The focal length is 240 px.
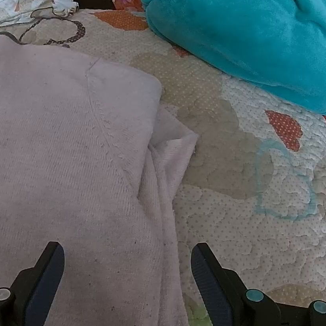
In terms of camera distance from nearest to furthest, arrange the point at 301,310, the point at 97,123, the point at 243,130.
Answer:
the point at 301,310, the point at 97,123, the point at 243,130

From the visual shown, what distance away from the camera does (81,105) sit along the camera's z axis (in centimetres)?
17.3

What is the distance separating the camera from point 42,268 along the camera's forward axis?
0.079 meters

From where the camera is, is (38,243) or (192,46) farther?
(192,46)

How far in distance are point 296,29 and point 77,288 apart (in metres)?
0.327

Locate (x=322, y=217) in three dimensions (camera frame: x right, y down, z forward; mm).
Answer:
(176, 54, 219)

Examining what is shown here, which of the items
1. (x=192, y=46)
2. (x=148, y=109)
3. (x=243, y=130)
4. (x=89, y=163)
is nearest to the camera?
(x=89, y=163)

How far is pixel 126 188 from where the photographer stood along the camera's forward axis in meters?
0.135

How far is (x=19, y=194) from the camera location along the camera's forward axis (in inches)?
4.70

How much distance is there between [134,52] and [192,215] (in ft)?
0.696

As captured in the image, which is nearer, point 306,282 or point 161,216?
point 161,216

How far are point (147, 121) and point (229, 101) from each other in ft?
0.466

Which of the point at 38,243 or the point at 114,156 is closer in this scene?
the point at 38,243

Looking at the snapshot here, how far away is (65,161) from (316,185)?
26.0cm

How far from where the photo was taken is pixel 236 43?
248 millimetres

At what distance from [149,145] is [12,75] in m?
0.142

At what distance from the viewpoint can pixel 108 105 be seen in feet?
0.584

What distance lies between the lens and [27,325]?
54 mm

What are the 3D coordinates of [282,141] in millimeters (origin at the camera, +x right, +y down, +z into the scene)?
(142, -27, 263)

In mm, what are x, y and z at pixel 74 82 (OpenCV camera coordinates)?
(-76, -72, 197)

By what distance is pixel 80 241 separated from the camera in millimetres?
116

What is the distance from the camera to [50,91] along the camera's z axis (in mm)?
180

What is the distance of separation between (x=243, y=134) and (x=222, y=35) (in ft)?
0.377
